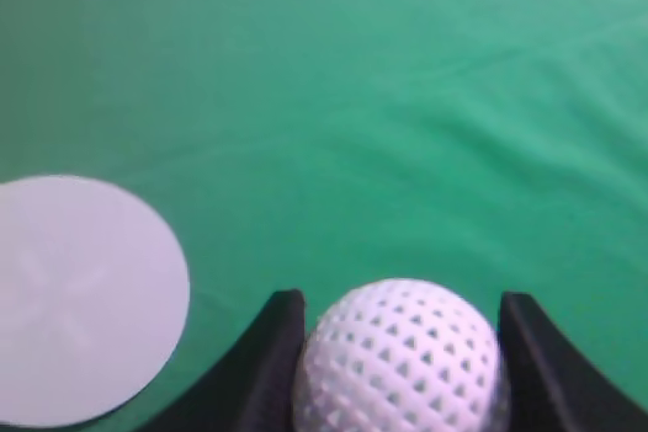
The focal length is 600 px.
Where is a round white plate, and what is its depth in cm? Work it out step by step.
Position in the image: (80, 299)
Opposite edges: (94, 180), (94, 417)
Size in the image = 417 - 180 = 237 px
Real size ≈ 11.2 cm
Depth = focal length × real size / size in the image = 600 × 11.2 / 237 = 28.4 cm
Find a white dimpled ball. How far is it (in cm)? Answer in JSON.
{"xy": [400, 384], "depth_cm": 8.8}
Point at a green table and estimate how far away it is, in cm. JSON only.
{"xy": [493, 92], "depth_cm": 32.9}
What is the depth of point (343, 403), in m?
0.09
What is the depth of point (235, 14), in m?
0.32
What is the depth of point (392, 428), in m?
0.09
